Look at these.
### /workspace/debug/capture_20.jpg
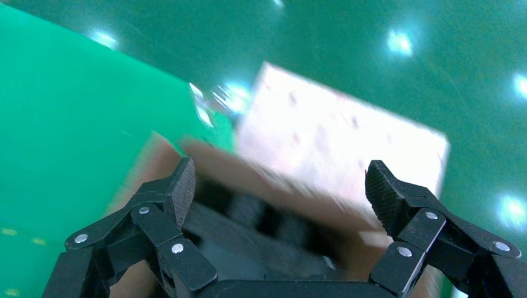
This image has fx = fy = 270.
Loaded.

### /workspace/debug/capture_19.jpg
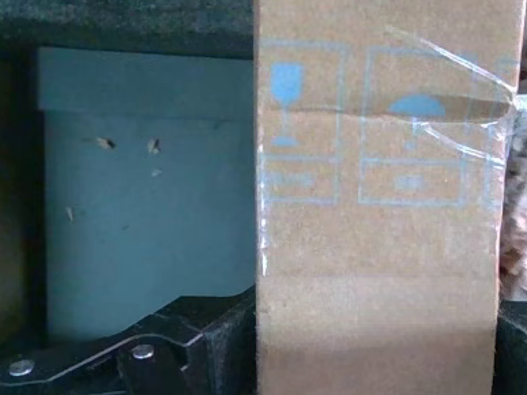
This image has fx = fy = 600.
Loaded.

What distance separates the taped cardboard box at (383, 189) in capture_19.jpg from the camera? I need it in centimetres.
12.1 centimetres.
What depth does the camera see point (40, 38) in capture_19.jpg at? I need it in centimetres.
37.9 centimetres.
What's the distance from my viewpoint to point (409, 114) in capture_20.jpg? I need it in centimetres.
50.2 centimetres.
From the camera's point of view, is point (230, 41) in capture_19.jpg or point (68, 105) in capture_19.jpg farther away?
Point (68, 105) in capture_19.jpg.
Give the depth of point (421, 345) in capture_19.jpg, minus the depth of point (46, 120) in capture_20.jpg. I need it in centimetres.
-34.0 centimetres.
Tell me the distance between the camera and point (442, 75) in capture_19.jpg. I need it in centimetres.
11.8 centimetres.
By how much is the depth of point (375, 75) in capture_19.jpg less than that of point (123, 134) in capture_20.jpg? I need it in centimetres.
35.0 centimetres.
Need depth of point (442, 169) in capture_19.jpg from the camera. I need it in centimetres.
11.9 centimetres.
